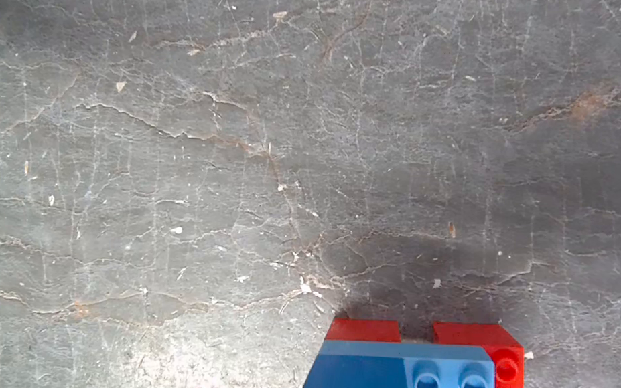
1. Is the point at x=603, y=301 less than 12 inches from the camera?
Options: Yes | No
Yes
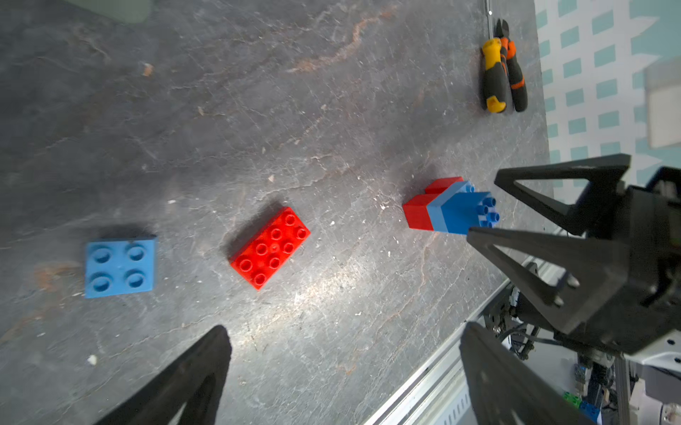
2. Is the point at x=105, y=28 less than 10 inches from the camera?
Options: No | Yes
Yes
